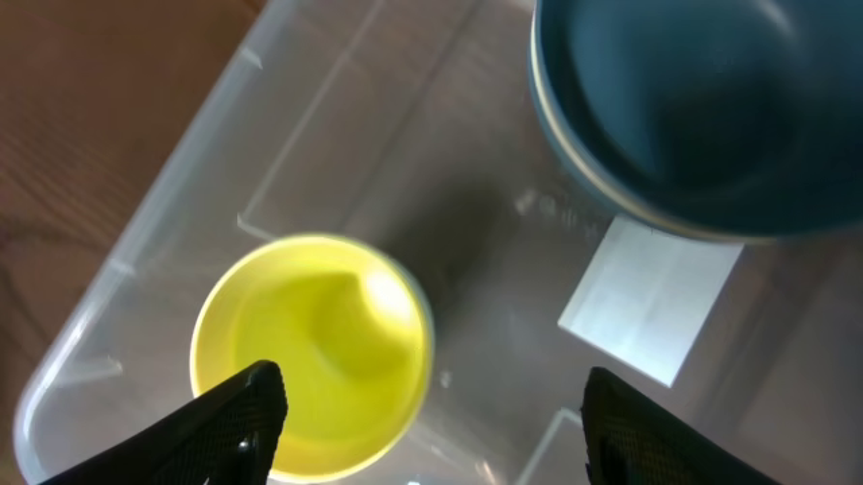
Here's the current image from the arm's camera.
**Gripper-to-dark blue bowl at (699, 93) alignment offset, please.**
Right by 14.5 centimeters / up by 4.6 centimeters.

**In this picture, how far from the camera is the dark blue bowl?**
23.3 centimeters.

